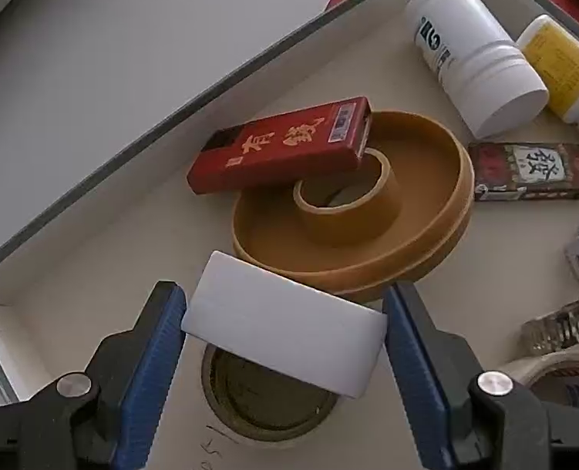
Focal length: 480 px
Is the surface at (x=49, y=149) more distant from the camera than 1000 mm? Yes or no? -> No
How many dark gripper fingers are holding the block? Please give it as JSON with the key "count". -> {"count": 2}
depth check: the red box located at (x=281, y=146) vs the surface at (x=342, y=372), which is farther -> red box located at (x=281, y=146)
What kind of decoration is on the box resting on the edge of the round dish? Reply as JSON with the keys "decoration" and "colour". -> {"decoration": "printed figure-like design", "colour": "gold"}
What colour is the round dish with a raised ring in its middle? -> Orange-brown
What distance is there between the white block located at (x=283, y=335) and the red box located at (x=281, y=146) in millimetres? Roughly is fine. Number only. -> 76
